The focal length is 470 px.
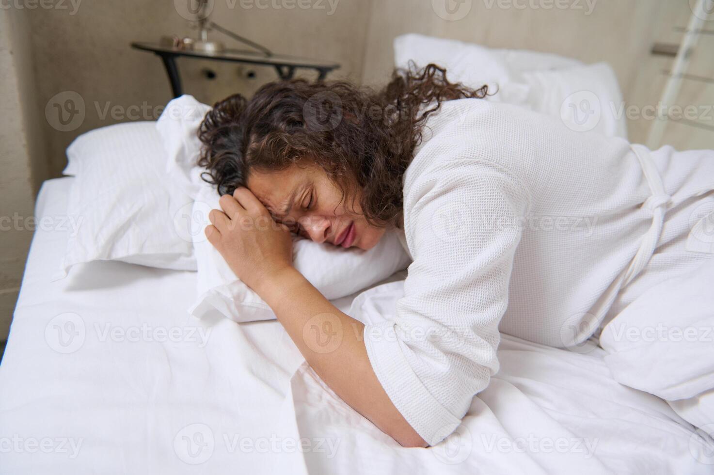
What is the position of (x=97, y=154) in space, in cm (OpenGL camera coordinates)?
(-61, 20, -111)

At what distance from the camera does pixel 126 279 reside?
3.05ft

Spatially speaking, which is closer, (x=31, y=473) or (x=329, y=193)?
(x=31, y=473)

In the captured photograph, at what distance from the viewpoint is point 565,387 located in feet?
2.46

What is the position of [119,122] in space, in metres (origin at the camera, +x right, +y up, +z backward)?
(-0.92, 0.44, -1.82)

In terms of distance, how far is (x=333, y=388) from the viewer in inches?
27.1

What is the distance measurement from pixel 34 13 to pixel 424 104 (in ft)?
4.56

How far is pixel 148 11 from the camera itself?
1.69 m

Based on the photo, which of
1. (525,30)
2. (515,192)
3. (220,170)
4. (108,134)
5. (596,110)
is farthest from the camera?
(525,30)

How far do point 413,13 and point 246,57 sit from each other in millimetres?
843

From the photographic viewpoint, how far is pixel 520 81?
4.78ft

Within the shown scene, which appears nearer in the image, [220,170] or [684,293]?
[684,293]

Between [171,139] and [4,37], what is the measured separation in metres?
0.46

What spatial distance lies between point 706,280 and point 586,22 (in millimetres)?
1581

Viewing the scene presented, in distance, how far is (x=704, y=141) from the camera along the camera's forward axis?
6.55ft

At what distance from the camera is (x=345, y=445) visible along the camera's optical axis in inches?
24.1

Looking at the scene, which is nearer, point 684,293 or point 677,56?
point 684,293

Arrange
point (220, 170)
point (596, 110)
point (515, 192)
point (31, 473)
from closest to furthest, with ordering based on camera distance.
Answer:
point (31, 473), point (515, 192), point (220, 170), point (596, 110)

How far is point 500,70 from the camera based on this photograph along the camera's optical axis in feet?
4.68

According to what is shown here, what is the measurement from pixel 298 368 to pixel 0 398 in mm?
409

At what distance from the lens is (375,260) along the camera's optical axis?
95 cm

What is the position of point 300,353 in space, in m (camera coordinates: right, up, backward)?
(-0.09, -0.19, -0.78)

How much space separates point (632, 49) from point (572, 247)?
1761 millimetres
